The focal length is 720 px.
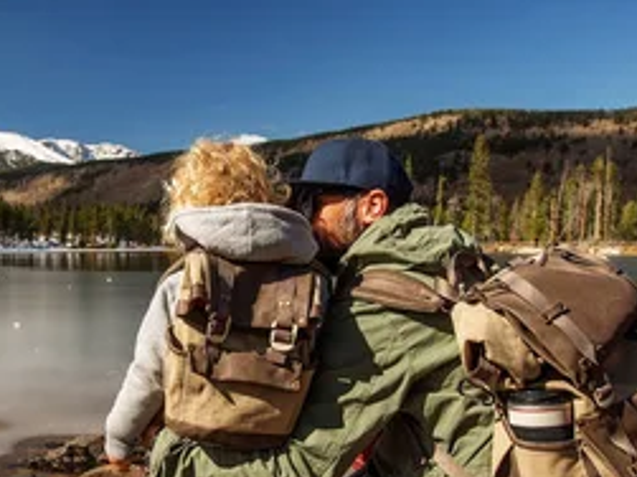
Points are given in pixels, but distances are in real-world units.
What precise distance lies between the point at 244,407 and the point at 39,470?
4.82 m

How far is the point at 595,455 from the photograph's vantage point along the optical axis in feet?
6.23

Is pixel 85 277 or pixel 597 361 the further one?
pixel 85 277

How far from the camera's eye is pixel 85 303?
2255cm

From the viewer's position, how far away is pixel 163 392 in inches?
95.1

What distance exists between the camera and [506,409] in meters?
1.96

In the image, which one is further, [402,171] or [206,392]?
[402,171]

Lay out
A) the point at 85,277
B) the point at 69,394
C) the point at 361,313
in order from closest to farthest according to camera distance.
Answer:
the point at 361,313
the point at 69,394
the point at 85,277

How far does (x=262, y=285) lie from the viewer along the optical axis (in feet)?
7.08

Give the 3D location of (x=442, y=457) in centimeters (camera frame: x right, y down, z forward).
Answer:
(35, 66, 220)

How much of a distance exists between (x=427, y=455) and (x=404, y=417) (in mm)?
137

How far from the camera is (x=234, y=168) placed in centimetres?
257

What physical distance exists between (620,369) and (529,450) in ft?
1.03

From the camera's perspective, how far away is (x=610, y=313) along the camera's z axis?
1.93 m

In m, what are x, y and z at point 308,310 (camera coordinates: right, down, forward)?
(-0.04, 0.21, 2.12)

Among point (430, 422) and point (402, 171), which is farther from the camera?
point (402, 171)

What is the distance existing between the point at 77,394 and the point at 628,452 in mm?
8442

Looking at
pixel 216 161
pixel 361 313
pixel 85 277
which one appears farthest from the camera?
pixel 85 277

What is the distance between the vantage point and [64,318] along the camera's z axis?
18109 millimetres

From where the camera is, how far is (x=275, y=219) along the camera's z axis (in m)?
2.17

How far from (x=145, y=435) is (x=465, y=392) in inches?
47.7

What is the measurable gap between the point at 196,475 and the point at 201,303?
2.12 ft

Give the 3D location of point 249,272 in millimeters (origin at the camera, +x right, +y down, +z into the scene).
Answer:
(-213, 106, 2165)
